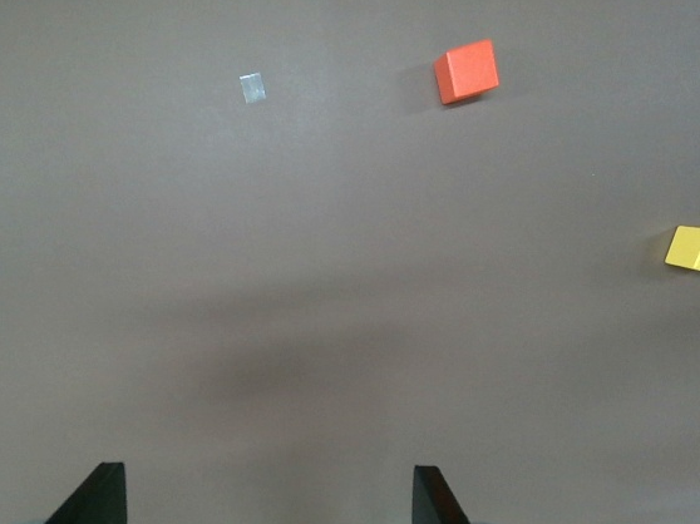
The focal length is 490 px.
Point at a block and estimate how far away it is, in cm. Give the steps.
Position in the image: (467, 73)
Edges: (437, 80), (494, 63)
Span in pixels = √((494 − 437)² + (80 − 63)²) = 59 px
Real span ≈ 6.2 cm
Depth = focal length × real span ÷ span in pixels = 490 × 6.2 ÷ 59 = 51.5 cm
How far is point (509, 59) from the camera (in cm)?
56.3
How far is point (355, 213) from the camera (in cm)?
59.6
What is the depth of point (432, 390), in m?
0.65
